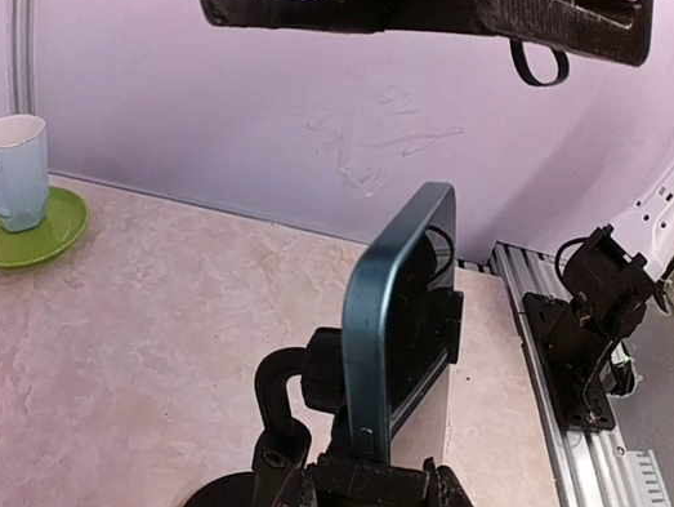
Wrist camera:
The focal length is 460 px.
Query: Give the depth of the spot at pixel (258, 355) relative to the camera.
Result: 383mm
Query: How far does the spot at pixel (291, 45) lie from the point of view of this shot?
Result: 504mm
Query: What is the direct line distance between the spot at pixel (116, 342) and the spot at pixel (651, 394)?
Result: 570mm
